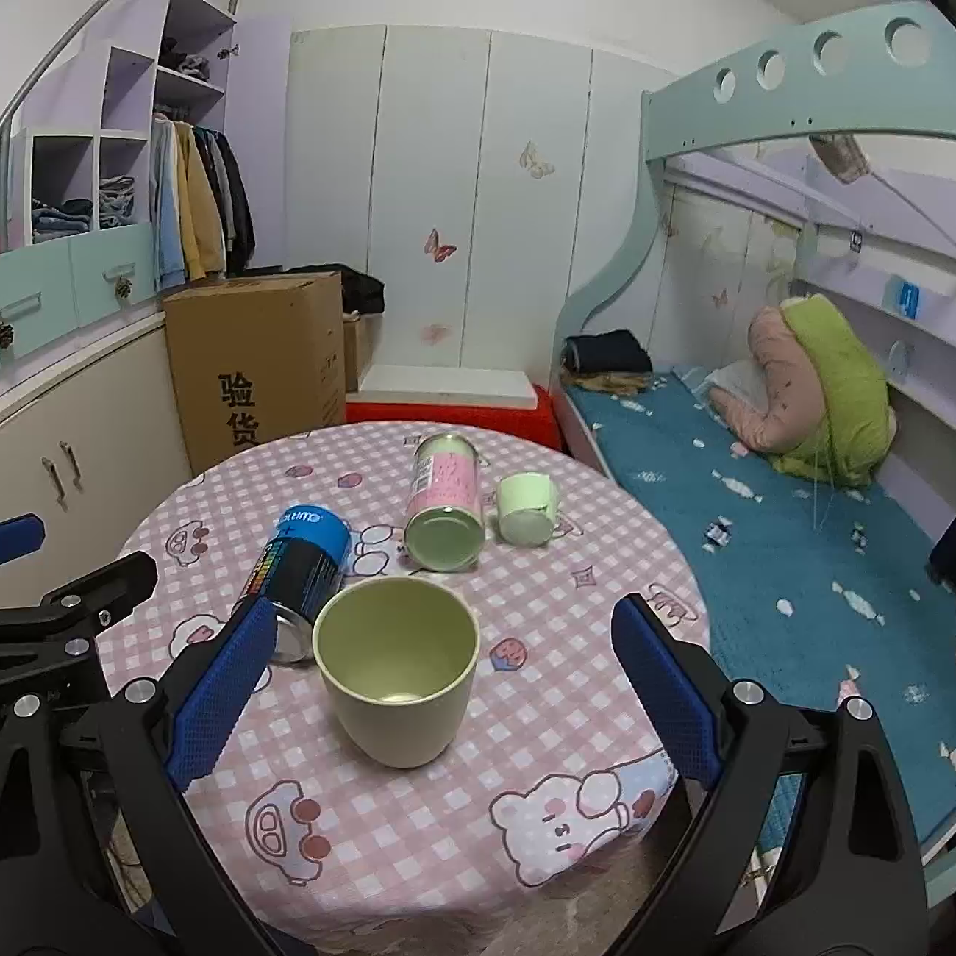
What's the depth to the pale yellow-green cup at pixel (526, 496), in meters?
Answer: 0.396 m.
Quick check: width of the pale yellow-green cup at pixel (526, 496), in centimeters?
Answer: 5.4 cm.
